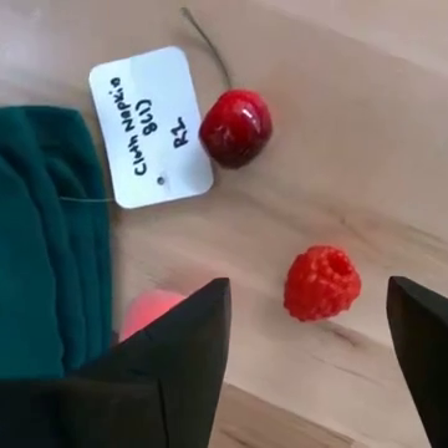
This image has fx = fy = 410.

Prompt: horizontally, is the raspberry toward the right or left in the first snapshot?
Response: right

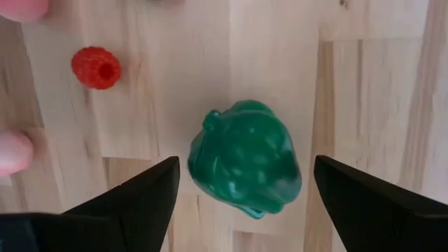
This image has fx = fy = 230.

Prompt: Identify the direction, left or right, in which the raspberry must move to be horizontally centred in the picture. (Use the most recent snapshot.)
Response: right

